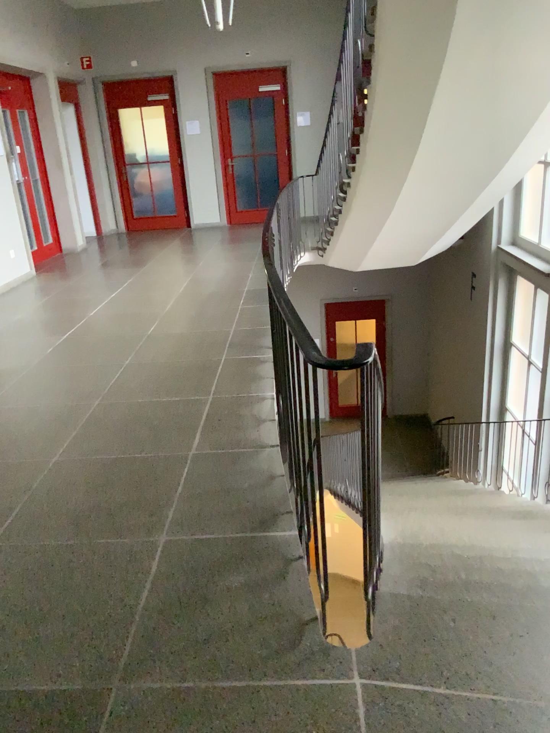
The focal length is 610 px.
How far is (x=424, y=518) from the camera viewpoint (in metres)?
4.50

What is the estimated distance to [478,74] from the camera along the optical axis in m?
3.70

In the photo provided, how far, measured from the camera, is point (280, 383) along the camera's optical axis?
250 cm

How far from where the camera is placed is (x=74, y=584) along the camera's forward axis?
2.15m

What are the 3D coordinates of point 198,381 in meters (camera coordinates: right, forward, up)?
(-0.48, 3.87, -0.14)

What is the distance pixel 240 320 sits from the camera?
4.98 metres

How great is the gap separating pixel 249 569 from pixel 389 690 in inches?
26.3

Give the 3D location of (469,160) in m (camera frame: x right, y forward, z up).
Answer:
(1.53, 4.74, 1.55)

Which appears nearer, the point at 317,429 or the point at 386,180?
the point at 317,429

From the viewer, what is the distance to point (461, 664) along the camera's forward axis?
173 cm

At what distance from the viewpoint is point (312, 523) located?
1746mm

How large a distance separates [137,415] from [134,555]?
1.27 m

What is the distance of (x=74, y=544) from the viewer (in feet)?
7.78

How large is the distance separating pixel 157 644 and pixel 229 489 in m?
0.88

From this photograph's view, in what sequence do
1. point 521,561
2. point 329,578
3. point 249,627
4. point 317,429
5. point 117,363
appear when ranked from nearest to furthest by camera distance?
1. point 317,429
2. point 329,578
3. point 249,627
4. point 521,561
5. point 117,363

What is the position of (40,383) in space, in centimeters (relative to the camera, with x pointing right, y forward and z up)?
(-153, 399, -17)

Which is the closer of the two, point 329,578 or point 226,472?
point 329,578

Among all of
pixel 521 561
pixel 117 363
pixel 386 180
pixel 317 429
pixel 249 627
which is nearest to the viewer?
pixel 317 429

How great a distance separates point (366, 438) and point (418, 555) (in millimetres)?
1261

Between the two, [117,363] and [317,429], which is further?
[117,363]

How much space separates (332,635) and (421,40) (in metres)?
3.20

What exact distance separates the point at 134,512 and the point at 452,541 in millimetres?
2019

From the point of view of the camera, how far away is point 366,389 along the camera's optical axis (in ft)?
5.72
